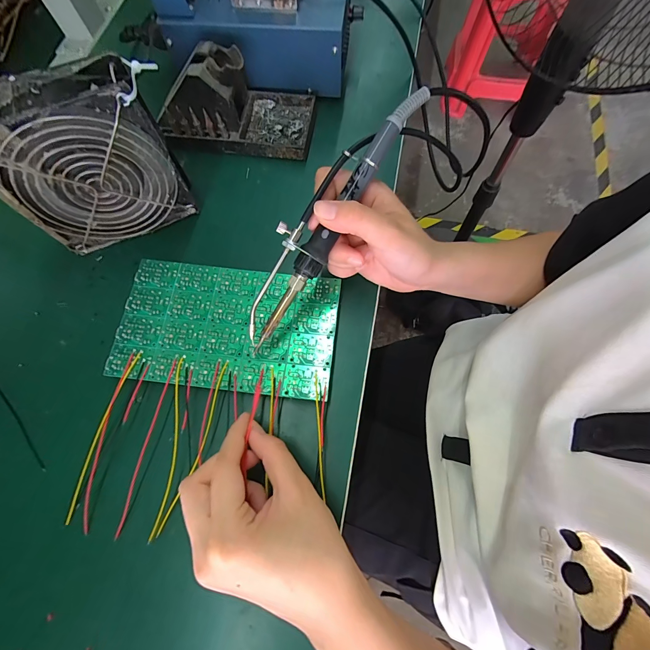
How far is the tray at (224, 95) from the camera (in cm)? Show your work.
Edges: (168, 93), (314, 117)
True size parallel to the image plane ≈ 14.6 cm
Size in pixels = √((314 - 168)² + (117 - 93)²) = 148 px
Focal length ≈ 330 px
Distance from the camera = focal length · true size / size in pixels = 330 · 14.6 / 148 = 32.6 cm
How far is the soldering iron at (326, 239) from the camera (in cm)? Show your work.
Edges: (422, 86), (252, 352)
True size parallel to the image plane ≈ 21.6 cm
Size in pixels = √((422 - 252)² + (352 - 86)²) = 316 px
Distance from the camera = focal length · true size / size in pixels = 330 · 21.6 / 316 = 22.6 cm
